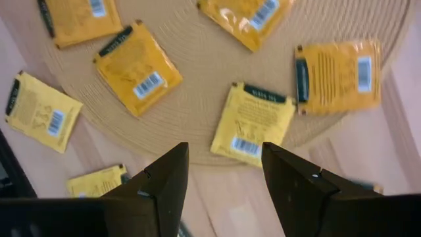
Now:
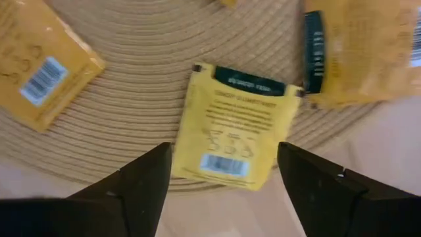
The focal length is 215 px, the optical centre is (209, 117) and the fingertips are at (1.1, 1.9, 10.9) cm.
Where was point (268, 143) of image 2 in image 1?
[275, 133]
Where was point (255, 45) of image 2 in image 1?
[268, 73]
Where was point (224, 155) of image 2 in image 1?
[247, 139]
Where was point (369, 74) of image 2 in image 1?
[335, 94]
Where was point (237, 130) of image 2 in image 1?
[256, 123]
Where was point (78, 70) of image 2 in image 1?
[168, 80]
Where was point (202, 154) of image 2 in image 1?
[233, 137]
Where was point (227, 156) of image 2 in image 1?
[249, 140]
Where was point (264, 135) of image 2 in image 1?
[272, 127]
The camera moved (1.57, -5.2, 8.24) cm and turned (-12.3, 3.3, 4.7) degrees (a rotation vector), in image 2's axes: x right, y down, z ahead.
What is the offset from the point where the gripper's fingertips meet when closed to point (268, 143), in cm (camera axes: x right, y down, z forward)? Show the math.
In image 1: (275, 133)
Lens distortion: small
Without the rotation = (275, 133) rotated by (12.3, -3.3, -4.7) degrees = (261, 82)
Parallax in y = 82 − 143 = -61 px
Pixels from centre = 82 − 117 = -35 px
Depth = (focal length × move down − pixels from centre × move ahead) / parallax = (215 × (-5.2) − (-35) × 8.24) / (-61) = (-1118 − (-288.4)) / (-61) = -829.6 / (-61) = 13.6 cm
Right of the camera = (x − centre x) × depth / focal length = (268 − 209) × 13.6 / 215 = 3.7 cm
Down from the camera = (y − centre y) × depth / focal length = (143 − 117) × 13.6 / 215 = 1.6 cm
From the fingertips = (right, down, depth) − fingertips = (3.7, 1.6, 13.6) − (1.1, 1.9, 10.9) = (2.6, -0.3, 2.7) cm
Between the fingers? no
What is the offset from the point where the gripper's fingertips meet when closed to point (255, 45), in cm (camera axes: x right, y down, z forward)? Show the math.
In image 1: (268, 73)
Lens distortion: small
Without the rotation = (268, 73) rotated by (12.3, -3.3, -4.7) degrees = (253, 18)
Parallax in y = 18 − 45 = -27 px
Pixels from centre = 18 − 117 = -99 px
Depth = (focal length × move down − pixels from centre × move ahead) / parallax = (215 × (-5.2) − (-99) × 8.24) / (-27) = (-1118 − (-815.76)) / (-27) = -302.24 / (-27) = 11.2 cm
Right of the camera = (x − centre x) × depth / focal length = (255 − 209) × 11.2 / 215 = 2.4 cm
Down from the camera = (y − centre y) × depth / focal length = (45 − 117) × 11.2 / 215 = -3.8 cm
From the fingertips = (right, down, depth) − fingertips = (2.4, -3.8, 11.2) − (1.1, 1.9, 10.9) = (1.3, -5.7, 0.3) cm
Between the fingers? no
